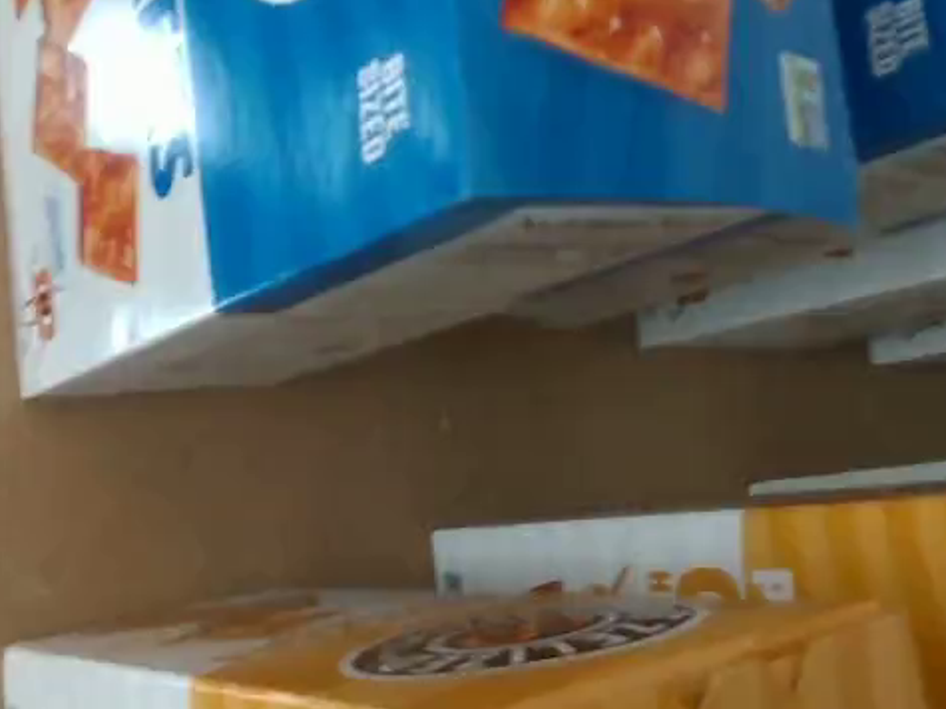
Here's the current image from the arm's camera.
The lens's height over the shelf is 12.8 in.
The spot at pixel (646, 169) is 8.6 in above the shelf.
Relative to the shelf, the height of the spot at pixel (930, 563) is 7.0 in.
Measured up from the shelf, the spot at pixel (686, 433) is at 0.0 in.
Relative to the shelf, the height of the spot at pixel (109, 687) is 3.6 in.
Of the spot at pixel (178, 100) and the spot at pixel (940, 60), the spot at pixel (178, 100) is lower.
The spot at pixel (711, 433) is 0.0 in above the shelf.
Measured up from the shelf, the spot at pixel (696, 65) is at 8.6 in.
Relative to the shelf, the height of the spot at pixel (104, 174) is 3.3 in.
